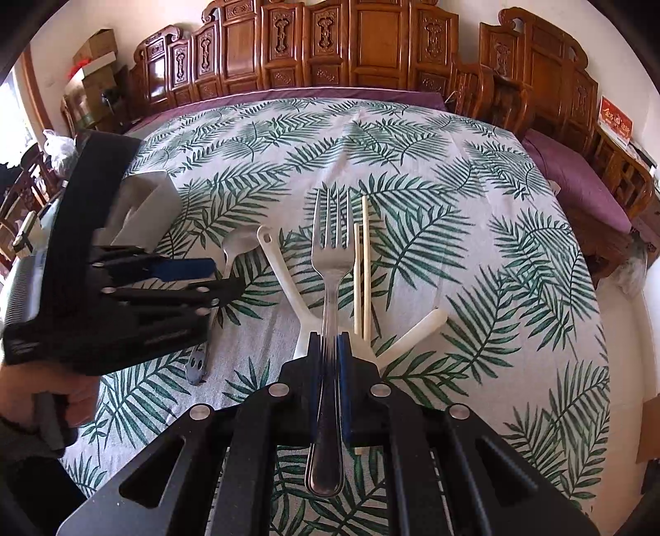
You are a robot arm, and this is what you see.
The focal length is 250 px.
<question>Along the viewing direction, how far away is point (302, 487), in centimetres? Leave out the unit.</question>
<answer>12.2</answer>
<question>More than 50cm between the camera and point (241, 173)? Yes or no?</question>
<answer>No.</answer>
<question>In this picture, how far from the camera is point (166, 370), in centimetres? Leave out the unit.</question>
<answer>16.9</answer>
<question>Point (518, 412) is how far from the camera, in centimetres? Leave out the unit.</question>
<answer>13.3</answer>
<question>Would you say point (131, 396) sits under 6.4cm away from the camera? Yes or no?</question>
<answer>No.</answer>
